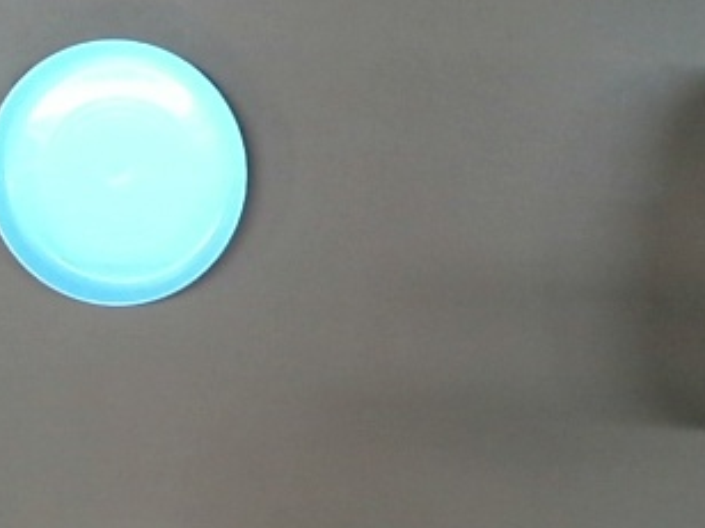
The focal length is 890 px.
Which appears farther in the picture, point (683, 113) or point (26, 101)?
point (683, 113)

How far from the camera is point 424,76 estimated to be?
630 mm

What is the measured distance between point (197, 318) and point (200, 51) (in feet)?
0.625

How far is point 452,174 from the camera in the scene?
64.0 cm

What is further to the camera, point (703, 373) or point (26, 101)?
point (703, 373)

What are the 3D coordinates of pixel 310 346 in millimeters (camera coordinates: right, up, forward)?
(-32, -60, 647)

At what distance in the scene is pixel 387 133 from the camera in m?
0.633

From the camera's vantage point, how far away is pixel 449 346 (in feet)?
2.149

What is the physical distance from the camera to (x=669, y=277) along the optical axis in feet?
2.167

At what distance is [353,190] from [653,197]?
0.687 ft

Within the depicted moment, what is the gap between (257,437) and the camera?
2.140 feet

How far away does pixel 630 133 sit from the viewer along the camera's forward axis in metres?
0.646

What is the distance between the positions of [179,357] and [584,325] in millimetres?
293

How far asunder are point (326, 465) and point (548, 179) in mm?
260

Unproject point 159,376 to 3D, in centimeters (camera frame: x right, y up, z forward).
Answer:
(-14.3, -8.3, 64.1)

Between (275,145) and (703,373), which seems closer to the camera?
(275,145)

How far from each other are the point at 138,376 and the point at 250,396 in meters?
0.084

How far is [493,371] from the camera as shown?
66.0cm

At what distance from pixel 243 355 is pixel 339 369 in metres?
0.071

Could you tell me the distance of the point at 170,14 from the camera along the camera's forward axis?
61.1 cm

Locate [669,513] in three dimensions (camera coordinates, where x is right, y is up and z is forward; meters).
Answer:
(0.231, -0.184, 0.682)
